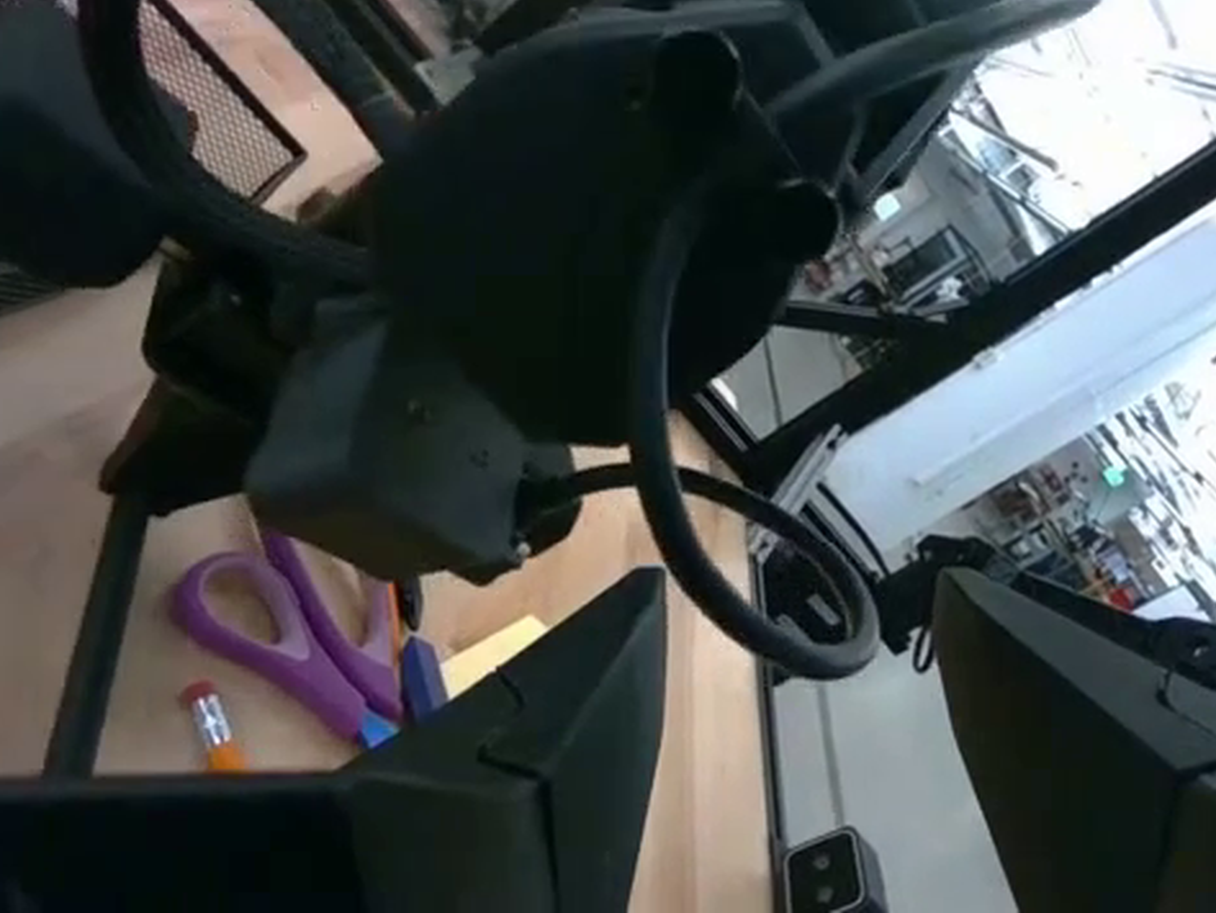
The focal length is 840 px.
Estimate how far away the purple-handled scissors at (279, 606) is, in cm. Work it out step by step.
Actual size ≈ 7.6 cm
Opposite edges: (207, 558), (396, 683)
Size in pixels = sqrt((396 - 207)^2 + (683 - 558)^2) = 227 px
Distance from the camera = focal length * actual size / size in pixels = 840 * 7.6 / 227 = 28.1 cm
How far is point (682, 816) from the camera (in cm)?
42.0
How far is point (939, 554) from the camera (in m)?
0.90
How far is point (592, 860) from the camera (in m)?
0.07
